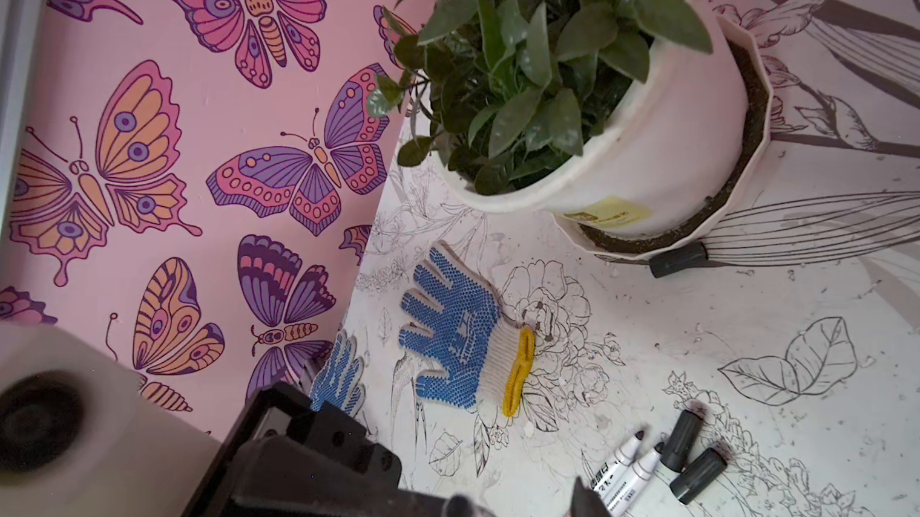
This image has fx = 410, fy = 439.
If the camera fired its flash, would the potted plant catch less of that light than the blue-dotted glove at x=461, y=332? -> no
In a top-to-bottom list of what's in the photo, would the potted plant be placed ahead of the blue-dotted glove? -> yes
